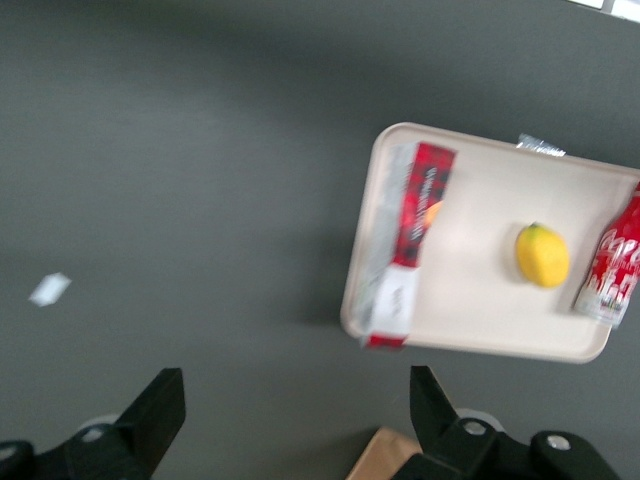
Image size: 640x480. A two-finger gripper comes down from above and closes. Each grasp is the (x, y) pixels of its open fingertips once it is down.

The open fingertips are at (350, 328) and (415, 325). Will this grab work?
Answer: No

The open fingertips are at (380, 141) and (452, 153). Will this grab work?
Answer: No

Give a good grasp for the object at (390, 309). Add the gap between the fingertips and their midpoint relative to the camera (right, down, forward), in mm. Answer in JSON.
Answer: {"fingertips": [[369, 240], [427, 248]], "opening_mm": 63, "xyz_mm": [79, 0, 402]}

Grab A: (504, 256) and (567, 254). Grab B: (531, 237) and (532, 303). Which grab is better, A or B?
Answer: A

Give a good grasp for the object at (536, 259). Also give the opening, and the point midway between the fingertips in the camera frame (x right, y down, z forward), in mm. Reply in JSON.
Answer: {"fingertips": [[530, 288], [532, 220]], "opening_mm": 90, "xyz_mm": [268, 13, 496]}

